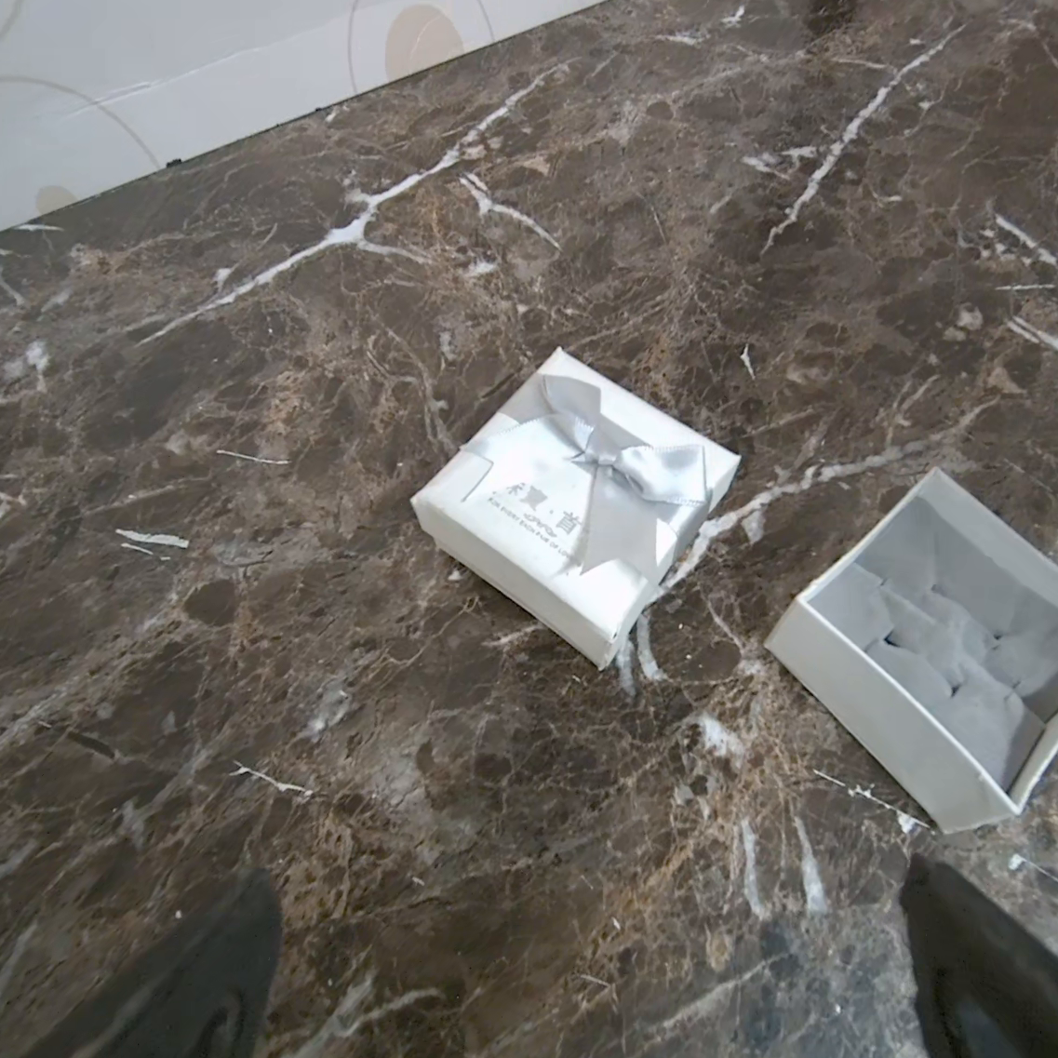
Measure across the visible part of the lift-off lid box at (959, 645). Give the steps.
Physical span ≈ 7.5 cm
Edges: (868, 751), (1040, 553)
Span in the image = √((1040 - 868)² + (751 - 553)²) = 262 px
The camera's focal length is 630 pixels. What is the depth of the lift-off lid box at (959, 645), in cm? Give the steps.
Depth = focal length × physical span / span in the image = 630 × 7.5 / 262 = 18.0 cm
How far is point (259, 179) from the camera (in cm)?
31.3
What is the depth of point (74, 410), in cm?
24.2
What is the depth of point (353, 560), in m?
0.218
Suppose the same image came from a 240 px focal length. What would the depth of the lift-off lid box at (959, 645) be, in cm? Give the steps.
Depth = focal length × physical span / span in the image = 240 × 7.5 / 262 = 6.9 cm
